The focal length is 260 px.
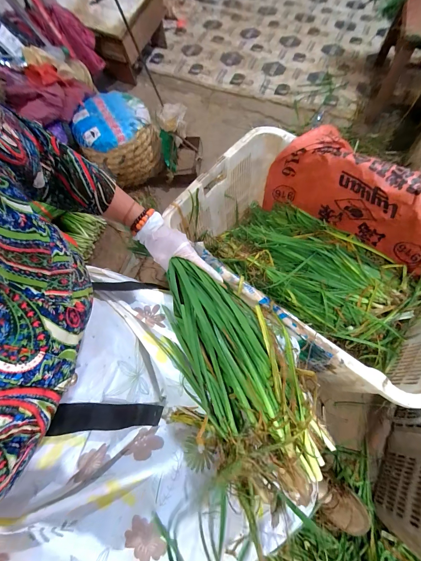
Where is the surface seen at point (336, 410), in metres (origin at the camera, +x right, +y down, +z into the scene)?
(0.382, 0.397, 0.787)

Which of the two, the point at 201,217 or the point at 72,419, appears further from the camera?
the point at 201,217

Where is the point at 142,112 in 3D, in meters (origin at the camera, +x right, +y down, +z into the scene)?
(-0.274, -0.672, 1.080)

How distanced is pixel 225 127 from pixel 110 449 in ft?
4.802

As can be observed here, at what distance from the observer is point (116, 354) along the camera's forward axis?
33.9 cm

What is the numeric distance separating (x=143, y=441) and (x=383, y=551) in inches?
25.50

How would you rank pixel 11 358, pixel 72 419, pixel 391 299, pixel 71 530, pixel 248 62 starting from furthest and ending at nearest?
pixel 248 62 > pixel 391 299 > pixel 71 530 > pixel 72 419 > pixel 11 358

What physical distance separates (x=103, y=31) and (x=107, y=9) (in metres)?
0.082

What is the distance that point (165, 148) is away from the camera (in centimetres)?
118.6

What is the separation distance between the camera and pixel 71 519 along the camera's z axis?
343mm

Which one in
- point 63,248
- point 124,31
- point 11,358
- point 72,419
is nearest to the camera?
point 11,358

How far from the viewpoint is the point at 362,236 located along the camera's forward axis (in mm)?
844

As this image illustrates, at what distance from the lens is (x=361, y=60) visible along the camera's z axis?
1783 millimetres

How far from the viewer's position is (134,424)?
0.379m

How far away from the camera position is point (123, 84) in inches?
65.81

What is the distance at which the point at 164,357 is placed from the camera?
0.404 meters

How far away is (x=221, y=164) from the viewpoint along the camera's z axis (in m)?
0.757

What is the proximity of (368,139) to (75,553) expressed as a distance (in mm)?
1721

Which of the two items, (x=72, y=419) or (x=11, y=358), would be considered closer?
(x=11, y=358)

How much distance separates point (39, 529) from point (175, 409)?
0.751ft

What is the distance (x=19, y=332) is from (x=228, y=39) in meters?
2.260

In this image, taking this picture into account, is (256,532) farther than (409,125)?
No

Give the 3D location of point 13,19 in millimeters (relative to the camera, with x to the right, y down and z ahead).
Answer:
(-771, -1020, 1065)
